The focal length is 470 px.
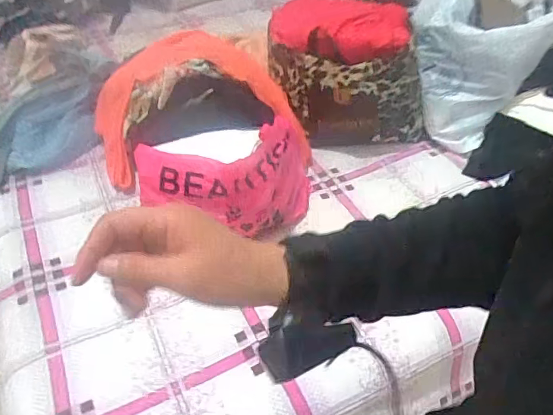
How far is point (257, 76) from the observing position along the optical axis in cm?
105.1

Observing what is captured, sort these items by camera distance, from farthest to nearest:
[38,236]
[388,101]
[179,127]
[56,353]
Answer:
[388,101] → [179,127] → [38,236] → [56,353]

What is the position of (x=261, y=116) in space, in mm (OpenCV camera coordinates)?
(-33, -190, 984)

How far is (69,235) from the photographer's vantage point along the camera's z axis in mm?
893

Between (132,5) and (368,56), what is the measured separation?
1.132 m

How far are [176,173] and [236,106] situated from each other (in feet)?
0.783

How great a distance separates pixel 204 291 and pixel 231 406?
0.478 m

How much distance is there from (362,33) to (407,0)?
122.0cm

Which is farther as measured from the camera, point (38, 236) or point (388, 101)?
point (388, 101)

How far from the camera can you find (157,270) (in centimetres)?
28.3

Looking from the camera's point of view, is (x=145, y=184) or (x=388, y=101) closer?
(x=145, y=184)

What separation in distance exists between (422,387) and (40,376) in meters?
0.641

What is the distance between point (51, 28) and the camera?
1.352 metres

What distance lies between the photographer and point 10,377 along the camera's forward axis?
0.717m

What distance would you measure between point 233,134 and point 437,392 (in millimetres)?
612

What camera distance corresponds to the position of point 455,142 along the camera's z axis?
4.013 ft

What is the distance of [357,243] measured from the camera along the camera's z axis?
1.133 ft

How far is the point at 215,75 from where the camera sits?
0.944 m

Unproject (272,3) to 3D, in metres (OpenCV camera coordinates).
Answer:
(-0.016, -0.856, 1.976)

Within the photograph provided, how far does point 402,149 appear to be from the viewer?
1.228 m

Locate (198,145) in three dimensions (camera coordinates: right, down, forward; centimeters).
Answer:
(-15.3, -11.9, 90.3)

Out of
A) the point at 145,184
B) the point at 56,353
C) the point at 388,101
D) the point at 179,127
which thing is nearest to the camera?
the point at 56,353
